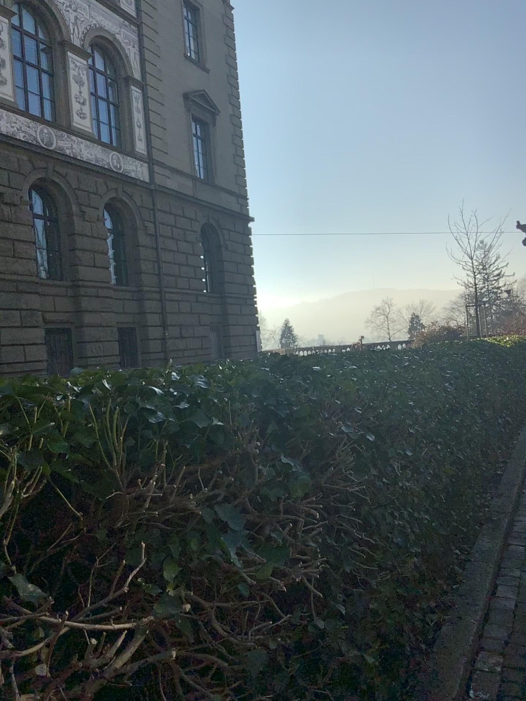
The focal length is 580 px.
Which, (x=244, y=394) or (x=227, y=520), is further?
(x=244, y=394)

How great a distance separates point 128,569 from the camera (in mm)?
1234

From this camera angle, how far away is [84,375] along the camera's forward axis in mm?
1240

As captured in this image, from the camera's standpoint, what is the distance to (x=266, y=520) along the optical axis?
167 cm

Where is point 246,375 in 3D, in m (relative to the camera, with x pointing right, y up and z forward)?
(-0.05, -0.10, 1.85)

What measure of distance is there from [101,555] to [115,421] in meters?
0.26

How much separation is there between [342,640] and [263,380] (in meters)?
0.83

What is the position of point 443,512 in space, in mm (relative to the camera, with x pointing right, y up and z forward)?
(1221, -1136, 3916)

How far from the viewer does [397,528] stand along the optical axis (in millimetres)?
2627

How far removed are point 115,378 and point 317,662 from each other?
1.06 m

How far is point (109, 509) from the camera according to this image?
129cm

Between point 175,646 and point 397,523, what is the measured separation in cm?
164

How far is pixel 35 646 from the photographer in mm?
832

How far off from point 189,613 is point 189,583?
0.21 ft

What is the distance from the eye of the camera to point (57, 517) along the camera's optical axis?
1.23 metres

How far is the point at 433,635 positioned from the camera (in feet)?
9.11

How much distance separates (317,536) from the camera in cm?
189

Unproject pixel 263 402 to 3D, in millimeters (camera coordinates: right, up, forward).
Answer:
(4, -186, 1818)

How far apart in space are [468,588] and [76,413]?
2902mm
